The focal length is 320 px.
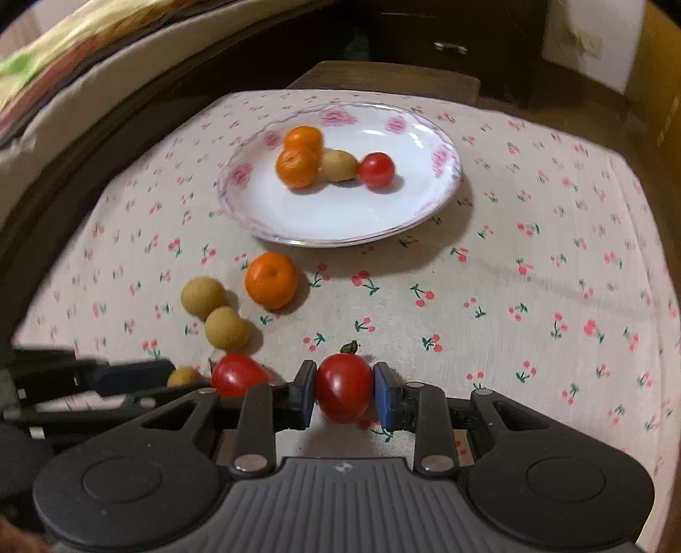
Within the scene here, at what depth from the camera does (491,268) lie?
0.645ft

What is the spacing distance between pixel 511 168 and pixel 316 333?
9.00 inches

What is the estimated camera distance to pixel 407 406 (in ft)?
0.320

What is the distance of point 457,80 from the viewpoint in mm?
376

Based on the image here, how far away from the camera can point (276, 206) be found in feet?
0.775

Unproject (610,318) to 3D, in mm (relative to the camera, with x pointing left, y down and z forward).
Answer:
(-188, 16, 164)

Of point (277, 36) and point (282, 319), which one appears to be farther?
point (277, 36)

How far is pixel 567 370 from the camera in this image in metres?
0.155

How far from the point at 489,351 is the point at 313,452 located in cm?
11.5

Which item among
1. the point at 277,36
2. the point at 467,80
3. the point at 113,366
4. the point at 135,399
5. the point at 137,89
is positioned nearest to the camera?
the point at 135,399

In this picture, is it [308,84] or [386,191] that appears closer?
[386,191]

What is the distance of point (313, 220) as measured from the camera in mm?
227

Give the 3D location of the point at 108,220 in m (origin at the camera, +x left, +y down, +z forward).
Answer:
(0.252, -0.082, 0.265)

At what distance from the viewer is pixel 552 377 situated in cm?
15.5

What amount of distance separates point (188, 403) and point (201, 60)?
0.521 m

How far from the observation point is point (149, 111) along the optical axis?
1.009 ft

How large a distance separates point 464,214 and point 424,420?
188 millimetres

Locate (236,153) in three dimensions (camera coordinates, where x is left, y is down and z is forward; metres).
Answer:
(0.091, -0.122, 0.241)

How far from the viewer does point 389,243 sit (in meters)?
0.213

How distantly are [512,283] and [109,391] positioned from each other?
252mm

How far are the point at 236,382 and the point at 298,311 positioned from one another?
0.205 feet

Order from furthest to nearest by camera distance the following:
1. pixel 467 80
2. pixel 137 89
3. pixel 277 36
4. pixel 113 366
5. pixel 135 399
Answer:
pixel 277 36
pixel 467 80
pixel 137 89
pixel 113 366
pixel 135 399

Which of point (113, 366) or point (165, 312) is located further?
point (165, 312)
